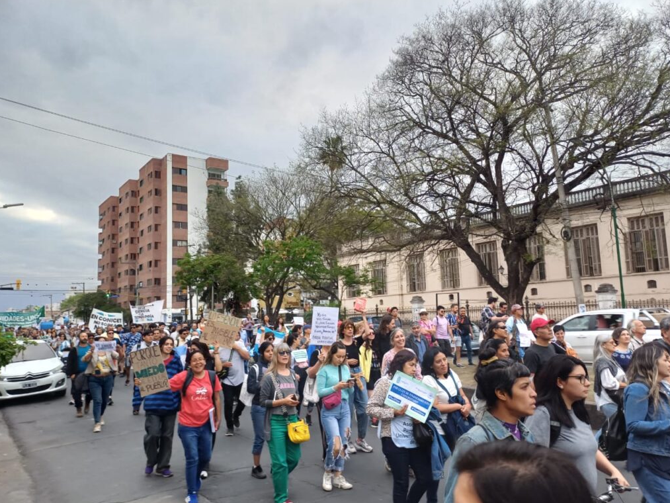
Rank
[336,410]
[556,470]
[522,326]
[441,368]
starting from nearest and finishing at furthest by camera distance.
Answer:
[556,470], [441,368], [336,410], [522,326]

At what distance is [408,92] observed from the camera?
20.8 metres

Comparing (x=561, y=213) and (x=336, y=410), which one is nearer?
(x=336, y=410)

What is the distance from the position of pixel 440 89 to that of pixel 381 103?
8.38 feet

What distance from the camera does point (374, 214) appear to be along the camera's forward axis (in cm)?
2213

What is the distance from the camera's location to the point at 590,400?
923 cm

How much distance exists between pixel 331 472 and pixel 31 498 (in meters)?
3.70

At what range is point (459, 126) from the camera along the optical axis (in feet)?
66.7

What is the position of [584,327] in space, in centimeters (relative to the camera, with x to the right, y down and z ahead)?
(721, 221, 1440)

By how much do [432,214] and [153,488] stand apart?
1647 cm

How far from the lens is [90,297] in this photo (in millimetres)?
77212

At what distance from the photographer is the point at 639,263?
3043 centimetres

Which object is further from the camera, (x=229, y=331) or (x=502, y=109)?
(x=502, y=109)

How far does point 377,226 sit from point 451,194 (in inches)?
143

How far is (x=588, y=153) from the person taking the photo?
18226 mm

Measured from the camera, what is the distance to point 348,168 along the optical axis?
73.7ft

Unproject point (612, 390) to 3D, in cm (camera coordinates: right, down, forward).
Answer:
(294, 147, 528)

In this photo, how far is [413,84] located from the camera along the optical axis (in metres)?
20.7

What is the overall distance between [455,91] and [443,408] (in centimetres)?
1693

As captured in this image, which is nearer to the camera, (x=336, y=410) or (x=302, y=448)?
(x=336, y=410)

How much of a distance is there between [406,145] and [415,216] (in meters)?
3.01

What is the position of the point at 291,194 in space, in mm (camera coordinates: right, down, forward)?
(-3193, -4140, 36501)

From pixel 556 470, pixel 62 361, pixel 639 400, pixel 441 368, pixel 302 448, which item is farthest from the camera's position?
pixel 62 361
